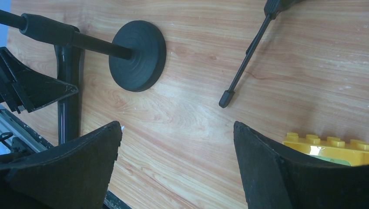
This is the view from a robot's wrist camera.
Prompt: Work out how far left or right the tripod leg near (x=243, y=65) is from the claw. A rough figure will do.
Response: Right 7 cm.

Prompt: How far forward along the approach axis does the tripod leg near (x=243, y=65) sit relative to the gripper's fingertips? A rough figure will do.
Response: Approximately 8 cm.

